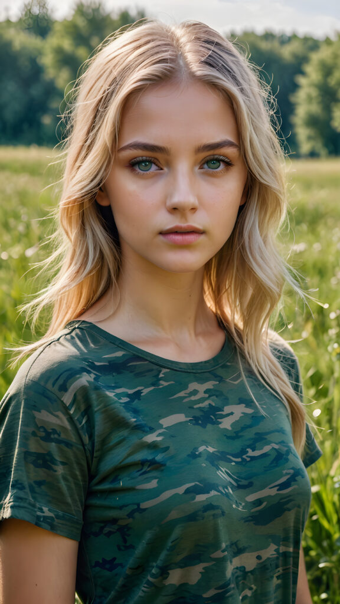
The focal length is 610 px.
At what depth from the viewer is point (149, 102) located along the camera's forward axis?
1433 mm

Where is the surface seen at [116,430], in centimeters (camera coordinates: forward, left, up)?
(132, 12, -28)

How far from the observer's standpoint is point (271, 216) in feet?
5.91

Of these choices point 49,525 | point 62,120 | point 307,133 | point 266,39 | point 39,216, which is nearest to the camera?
point 49,525

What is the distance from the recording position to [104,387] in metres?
1.35

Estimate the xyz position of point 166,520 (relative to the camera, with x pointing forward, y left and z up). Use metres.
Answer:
(1.27, 0.01, -0.46)

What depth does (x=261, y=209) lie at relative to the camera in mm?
1769

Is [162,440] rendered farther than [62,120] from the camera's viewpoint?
No

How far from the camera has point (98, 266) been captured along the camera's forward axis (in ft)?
5.50

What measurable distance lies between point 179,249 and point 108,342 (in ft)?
0.93

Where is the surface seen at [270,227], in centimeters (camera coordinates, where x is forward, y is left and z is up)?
(182, -30, 22)

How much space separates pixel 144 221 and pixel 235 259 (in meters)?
0.49

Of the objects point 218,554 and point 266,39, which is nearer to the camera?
point 218,554

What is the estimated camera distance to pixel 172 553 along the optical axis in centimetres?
128

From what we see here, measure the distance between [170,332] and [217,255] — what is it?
38 cm

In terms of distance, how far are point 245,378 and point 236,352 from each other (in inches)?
4.8

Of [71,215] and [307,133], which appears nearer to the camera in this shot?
[71,215]

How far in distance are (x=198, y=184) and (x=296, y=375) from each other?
72 cm

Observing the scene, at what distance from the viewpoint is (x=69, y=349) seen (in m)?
1.40

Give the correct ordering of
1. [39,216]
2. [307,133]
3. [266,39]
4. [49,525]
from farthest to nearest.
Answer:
[307,133], [266,39], [39,216], [49,525]

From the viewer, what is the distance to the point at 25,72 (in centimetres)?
2184

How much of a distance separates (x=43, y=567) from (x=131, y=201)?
0.83 metres

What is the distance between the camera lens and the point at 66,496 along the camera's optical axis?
1.26 meters
